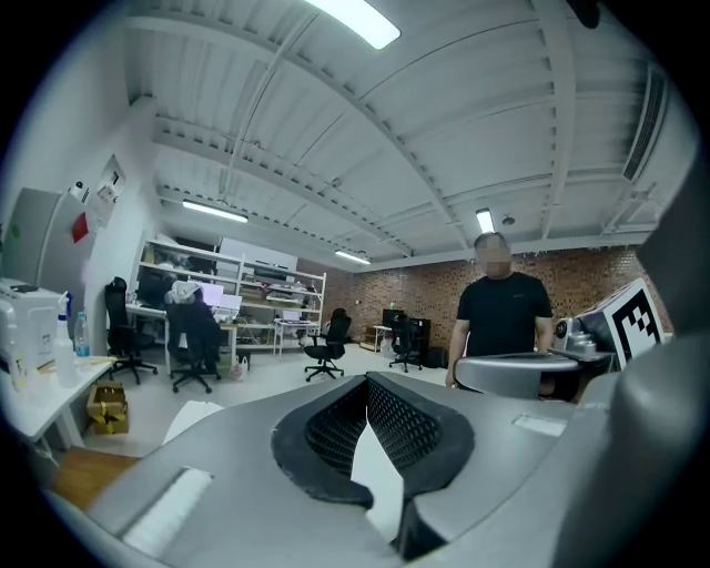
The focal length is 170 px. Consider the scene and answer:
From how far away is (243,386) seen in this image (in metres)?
1.654

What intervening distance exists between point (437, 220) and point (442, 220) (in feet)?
0.263

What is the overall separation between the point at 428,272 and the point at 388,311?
1.392 metres

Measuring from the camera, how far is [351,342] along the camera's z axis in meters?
5.267

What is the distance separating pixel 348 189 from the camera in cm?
224.2

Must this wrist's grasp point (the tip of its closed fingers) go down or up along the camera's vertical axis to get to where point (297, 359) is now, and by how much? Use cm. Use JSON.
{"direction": "down", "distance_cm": 135.9}

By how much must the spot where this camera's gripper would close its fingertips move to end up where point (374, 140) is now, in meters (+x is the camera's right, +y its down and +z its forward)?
(0.160, -1.588, 1.292)

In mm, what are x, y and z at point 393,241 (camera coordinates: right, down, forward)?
(812, -1071, 3751)

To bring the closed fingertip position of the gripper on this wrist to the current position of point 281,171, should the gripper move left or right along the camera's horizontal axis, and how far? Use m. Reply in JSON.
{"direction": "left", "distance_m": 1.055}

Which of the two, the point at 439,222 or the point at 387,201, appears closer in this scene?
the point at 387,201

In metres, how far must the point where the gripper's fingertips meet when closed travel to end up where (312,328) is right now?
3.803

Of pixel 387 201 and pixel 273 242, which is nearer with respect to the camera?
pixel 387 201

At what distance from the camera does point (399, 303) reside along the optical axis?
14.382 feet

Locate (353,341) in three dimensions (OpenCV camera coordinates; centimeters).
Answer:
(-15.9, 175.0, 526.6)

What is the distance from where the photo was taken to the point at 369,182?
207.2 centimetres

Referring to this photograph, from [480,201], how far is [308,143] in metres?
2.460

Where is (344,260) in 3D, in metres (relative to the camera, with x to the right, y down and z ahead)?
(-0.436, -0.863, 5.223)

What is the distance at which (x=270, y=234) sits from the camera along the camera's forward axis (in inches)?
141.61

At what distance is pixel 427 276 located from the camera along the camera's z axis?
395.3 cm

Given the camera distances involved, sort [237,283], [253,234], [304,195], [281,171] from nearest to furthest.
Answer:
[281,171]
[304,195]
[237,283]
[253,234]

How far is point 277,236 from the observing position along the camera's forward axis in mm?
3728

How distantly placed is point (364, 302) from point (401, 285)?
136.8 cm

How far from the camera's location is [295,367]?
261.3 centimetres

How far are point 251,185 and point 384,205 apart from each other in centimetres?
217.6

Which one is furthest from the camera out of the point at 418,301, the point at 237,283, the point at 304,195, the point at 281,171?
the point at 418,301

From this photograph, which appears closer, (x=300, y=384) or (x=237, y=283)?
(x=300, y=384)

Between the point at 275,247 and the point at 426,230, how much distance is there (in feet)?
11.400
